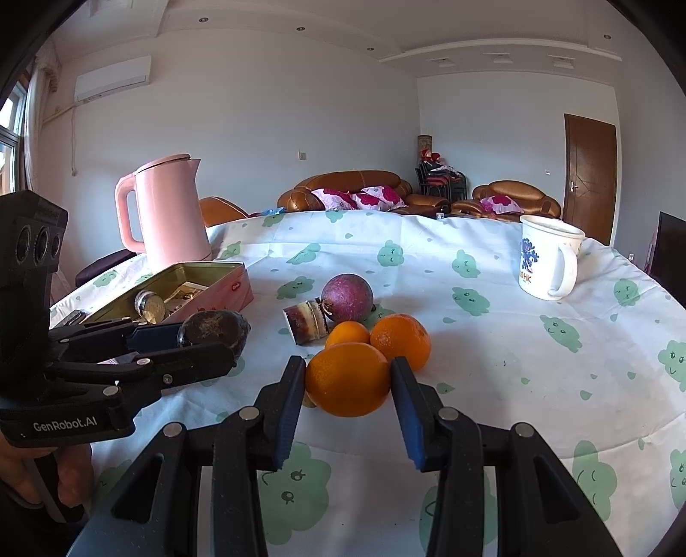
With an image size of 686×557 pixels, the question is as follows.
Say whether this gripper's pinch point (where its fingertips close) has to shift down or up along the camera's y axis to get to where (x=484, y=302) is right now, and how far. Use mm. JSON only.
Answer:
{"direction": "up", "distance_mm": 28}

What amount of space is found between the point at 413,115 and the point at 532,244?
15.542 feet

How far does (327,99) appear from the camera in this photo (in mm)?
2665

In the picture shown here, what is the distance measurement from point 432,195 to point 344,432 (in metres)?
4.19

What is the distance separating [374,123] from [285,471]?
4139 mm

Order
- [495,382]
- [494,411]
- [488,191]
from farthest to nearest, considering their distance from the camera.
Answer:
[488,191] > [495,382] > [494,411]

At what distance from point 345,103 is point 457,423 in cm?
381.0

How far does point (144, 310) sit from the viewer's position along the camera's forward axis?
25.6 cm

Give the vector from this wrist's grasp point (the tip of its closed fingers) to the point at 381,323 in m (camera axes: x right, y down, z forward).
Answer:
(0.026, -0.015, 0.068)

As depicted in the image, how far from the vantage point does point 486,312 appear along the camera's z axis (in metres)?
0.26

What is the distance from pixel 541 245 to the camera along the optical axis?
25.4 cm

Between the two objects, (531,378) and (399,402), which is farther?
(531,378)

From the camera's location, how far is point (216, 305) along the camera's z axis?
25.8 centimetres

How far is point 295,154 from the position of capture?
268.2cm

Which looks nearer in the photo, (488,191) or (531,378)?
(531,378)

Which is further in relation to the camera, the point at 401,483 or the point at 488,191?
the point at 488,191

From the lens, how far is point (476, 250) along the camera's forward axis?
0.38 m

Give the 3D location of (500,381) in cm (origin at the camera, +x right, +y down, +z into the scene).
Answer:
(12.0, 6.7, 17.3)

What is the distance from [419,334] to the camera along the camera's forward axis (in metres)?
0.18

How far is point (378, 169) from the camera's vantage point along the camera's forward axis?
3.57m

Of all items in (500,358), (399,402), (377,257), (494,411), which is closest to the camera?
(399,402)

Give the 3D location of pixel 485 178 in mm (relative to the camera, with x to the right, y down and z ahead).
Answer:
(2215, -1872, 3482)

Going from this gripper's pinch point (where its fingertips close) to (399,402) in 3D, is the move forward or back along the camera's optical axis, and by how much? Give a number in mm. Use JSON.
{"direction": "back", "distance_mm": 31}

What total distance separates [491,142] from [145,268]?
176.37 inches

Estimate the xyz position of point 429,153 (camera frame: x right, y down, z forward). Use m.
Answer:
(1.406, -2.395, 3.816)

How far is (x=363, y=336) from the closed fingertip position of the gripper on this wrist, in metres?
0.07

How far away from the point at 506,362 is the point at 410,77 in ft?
17.04
